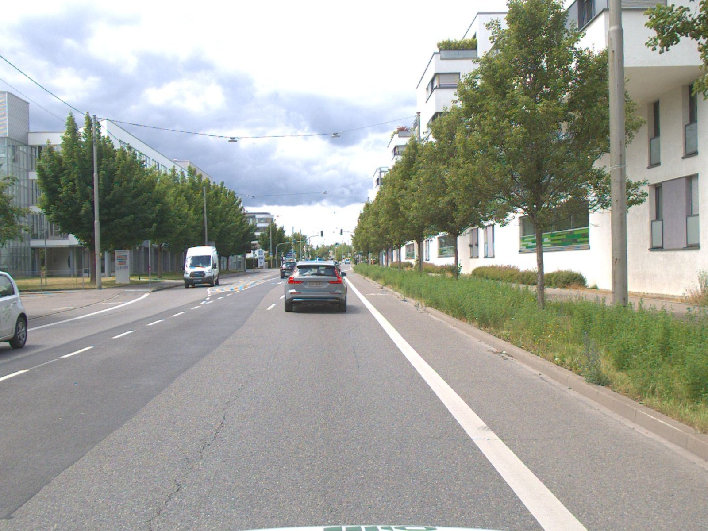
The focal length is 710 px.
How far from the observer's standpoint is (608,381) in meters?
8.29

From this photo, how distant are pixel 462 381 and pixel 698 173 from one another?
17316 mm

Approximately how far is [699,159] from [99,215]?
109 ft

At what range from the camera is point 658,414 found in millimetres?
6682

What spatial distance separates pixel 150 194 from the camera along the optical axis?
55113 mm

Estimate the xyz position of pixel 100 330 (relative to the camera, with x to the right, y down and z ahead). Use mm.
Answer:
(-6151, 1505, 17268)

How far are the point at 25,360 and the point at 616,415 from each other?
9286mm

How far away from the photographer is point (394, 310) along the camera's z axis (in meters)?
22.3

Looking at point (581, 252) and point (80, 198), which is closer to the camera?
point (581, 252)

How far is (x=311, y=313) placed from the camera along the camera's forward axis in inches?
816

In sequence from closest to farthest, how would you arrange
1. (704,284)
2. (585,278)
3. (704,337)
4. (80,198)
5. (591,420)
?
1. (591,420)
2. (704,337)
3. (704,284)
4. (585,278)
5. (80,198)

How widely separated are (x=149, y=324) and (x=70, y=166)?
103 feet

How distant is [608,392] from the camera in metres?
7.84

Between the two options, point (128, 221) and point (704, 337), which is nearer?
point (704, 337)

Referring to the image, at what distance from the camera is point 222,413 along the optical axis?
7080mm

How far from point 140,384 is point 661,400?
19.2 feet

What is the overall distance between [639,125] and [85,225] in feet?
134

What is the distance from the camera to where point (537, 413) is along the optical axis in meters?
7.28

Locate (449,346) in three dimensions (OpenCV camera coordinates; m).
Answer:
(1.73, 1.40, 12.95)

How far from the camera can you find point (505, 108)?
1595 cm

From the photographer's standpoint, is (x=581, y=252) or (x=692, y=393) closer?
(x=692, y=393)

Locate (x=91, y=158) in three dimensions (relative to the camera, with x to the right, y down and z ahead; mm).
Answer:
(-17139, -6640, 46306)

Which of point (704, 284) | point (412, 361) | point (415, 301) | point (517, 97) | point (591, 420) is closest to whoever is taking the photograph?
point (591, 420)
